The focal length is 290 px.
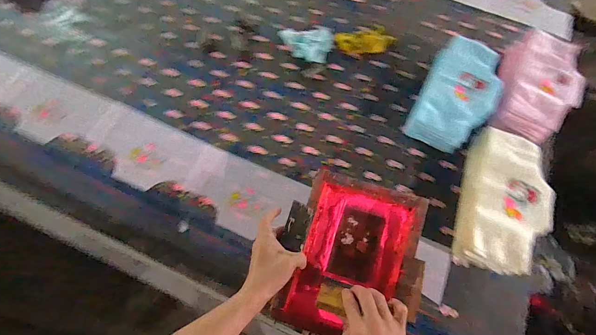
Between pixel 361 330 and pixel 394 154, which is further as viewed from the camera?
pixel 394 154

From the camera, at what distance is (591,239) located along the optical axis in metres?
1.385

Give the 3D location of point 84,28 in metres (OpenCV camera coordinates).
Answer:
(-0.591, -0.385, 0.821)

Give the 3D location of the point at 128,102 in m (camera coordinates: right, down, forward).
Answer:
(-0.416, -0.161, 0.723)

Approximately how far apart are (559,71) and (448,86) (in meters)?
0.269

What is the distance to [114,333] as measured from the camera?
1.287 meters

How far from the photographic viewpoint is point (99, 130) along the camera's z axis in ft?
2.280

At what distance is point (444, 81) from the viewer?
680 mm

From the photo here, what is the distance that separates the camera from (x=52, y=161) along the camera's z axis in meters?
0.695

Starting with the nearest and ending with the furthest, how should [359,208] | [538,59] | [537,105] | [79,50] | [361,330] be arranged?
[361,330] → [359,208] → [537,105] → [538,59] → [79,50]

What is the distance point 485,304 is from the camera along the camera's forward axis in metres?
0.554

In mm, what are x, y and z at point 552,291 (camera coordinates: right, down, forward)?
(1154, 564, 1251)

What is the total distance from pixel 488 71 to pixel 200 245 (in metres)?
0.748

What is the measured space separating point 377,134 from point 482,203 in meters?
0.265

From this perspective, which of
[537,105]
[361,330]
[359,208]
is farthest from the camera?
[537,105]

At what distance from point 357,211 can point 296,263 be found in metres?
0.160

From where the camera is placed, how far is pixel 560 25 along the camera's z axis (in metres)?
0.825

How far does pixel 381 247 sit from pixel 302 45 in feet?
1.834

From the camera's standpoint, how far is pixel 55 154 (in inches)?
27.34

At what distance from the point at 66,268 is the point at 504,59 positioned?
1872mm

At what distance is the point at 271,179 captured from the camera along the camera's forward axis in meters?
0.644

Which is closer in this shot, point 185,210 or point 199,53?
point 185,210

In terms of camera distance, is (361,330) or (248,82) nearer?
(361,330)
